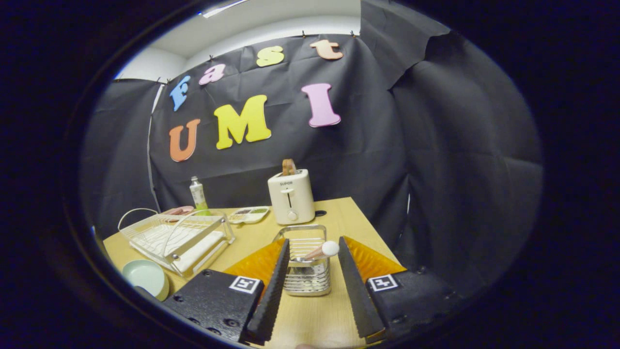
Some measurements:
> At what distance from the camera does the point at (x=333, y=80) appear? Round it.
70 cm
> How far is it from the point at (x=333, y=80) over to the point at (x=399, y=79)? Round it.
37 cm
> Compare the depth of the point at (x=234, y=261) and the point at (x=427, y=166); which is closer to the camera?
The point at (x=234, y=261)
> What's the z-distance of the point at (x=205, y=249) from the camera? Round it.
27 cm
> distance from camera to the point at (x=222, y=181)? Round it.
76 cm
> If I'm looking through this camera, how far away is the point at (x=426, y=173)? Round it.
59 cm
